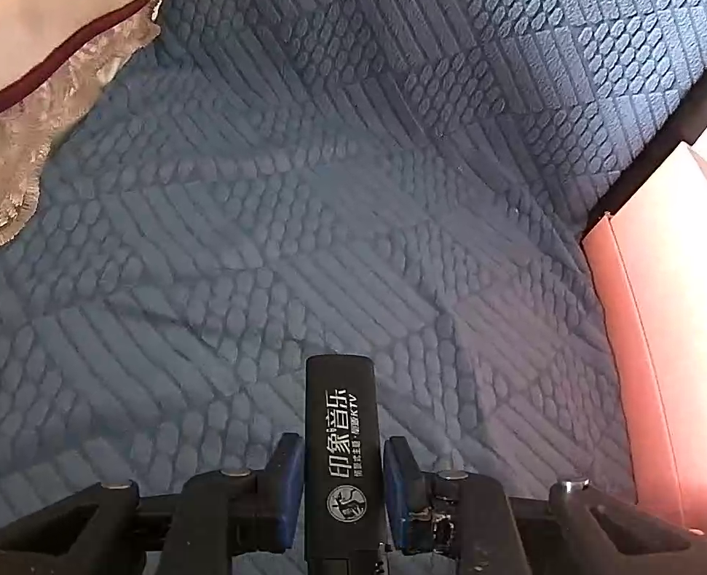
Input: Can you measure pixel column 629, row 222 to pixel column 306, row 79 in cm?
Output: 25.4
Input: Need depth of the black lighter from the camera. Report lengths in cm.
Output: 13.8
Input: Where in the image can you see a blue quilted seat?
Output: column 274, row 214
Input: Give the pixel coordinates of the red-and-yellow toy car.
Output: not in this picture
